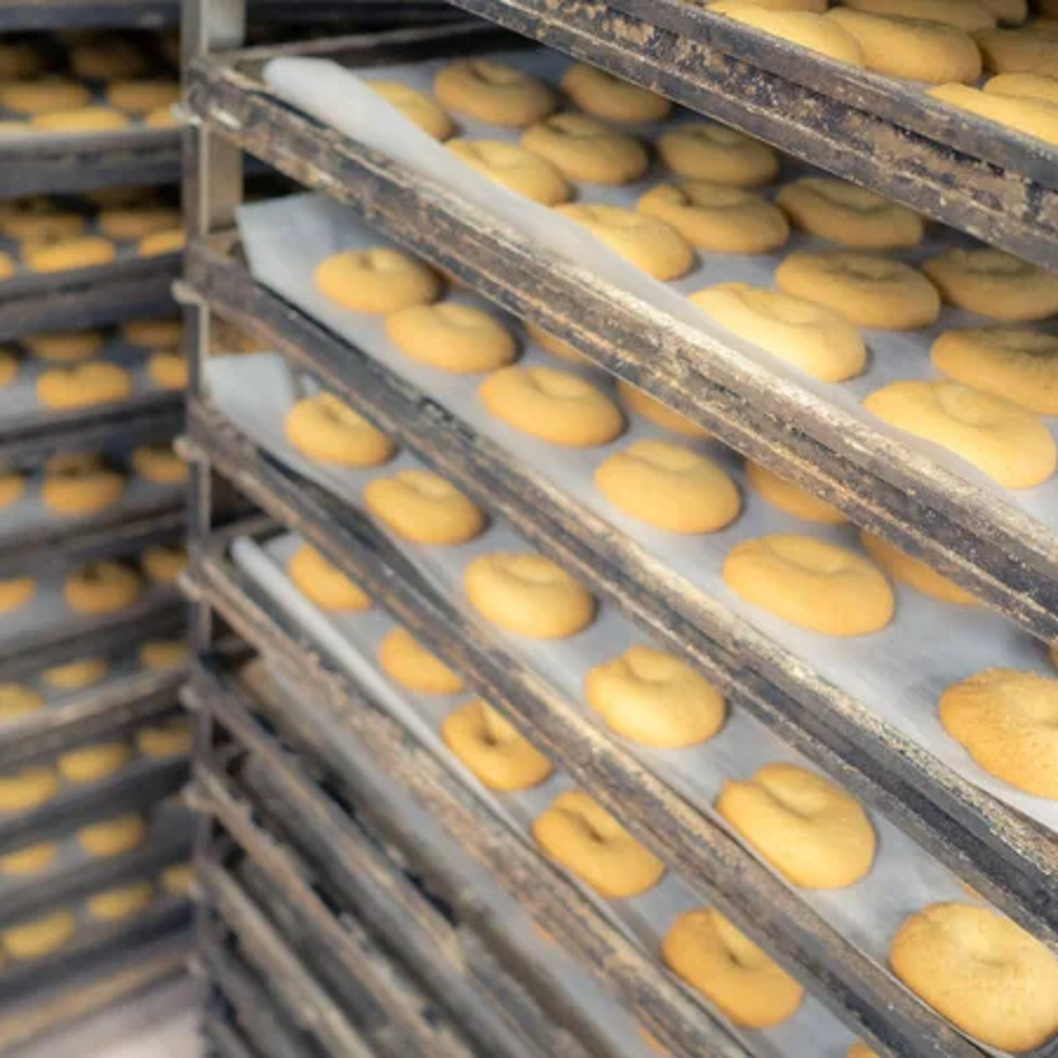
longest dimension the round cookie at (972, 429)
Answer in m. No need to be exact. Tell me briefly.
I'd guess 0.08 meters.

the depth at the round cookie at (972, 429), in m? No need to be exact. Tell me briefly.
It's about 0.76 meters away.

